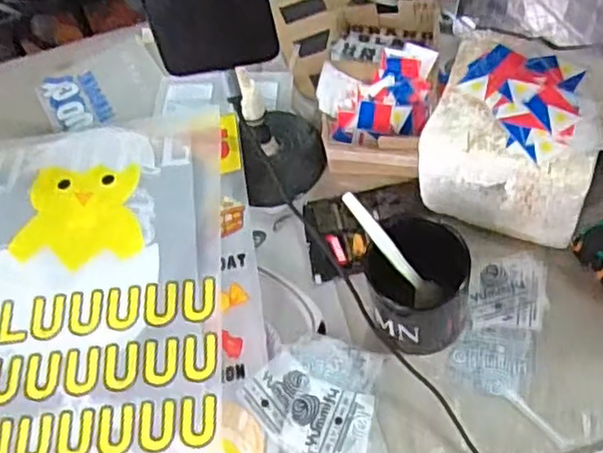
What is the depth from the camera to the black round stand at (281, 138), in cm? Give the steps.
Edge pixels: (244, 69), (270, 208)
True size across the line of sight: about 13.1 cm
Size in pixels = sqrt((270 - 244)^2 + (208 - 69)^2) = 141 px
Focal length: about 670 px
Distance from the camera = focal length * true size / size in pixels = 670 * 13.1 / 141 = 62.2 cm
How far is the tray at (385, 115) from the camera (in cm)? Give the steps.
Edge pixels: (385, 48), (385, 176)
True size across the line of sight: about 12.3 cm
Size in pixels = 176 - 48 = 128 px
Distance from the camera = focal length * true size / size in pixels = 670 * 12.3 / 128 = 64.4 cm
